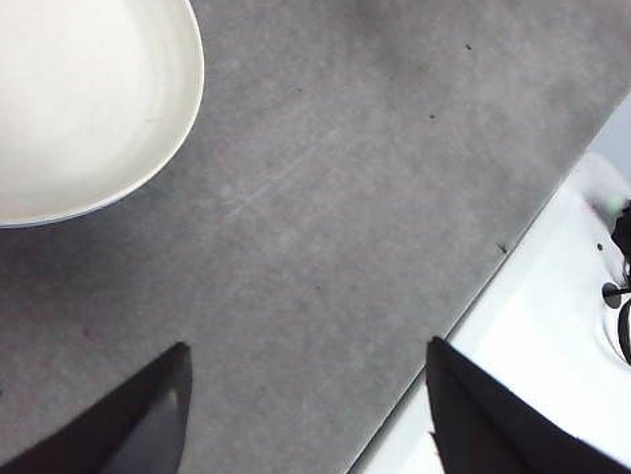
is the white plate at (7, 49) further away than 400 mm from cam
No
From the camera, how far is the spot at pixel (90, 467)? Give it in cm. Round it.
The spot at pixel (90, 467) appears at a camera distance of 8 cm.
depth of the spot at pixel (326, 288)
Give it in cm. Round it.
The camera sees the spot at pixel (326, 288) at a depth of 36 cm.
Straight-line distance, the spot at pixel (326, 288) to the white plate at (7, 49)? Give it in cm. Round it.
The spot at pixel (326, 288) and the white plate at (7, 49) are 21 cm apart.
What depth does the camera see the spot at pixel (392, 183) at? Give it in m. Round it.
The z-distance from the camera to the spot at pixel (392, 183) is 0.40 m.
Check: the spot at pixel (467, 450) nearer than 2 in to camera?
No
